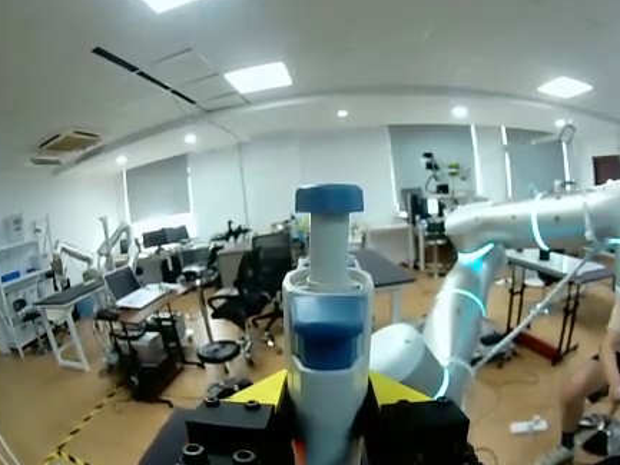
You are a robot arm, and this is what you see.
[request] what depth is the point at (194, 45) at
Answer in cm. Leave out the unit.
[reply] 192
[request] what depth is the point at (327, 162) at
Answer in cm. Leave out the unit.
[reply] 517
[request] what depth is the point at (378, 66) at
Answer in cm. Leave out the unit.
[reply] 278
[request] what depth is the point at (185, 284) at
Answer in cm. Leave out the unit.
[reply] 236
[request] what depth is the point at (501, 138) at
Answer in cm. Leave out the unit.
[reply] 492
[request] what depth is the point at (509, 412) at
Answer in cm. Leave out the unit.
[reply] 127
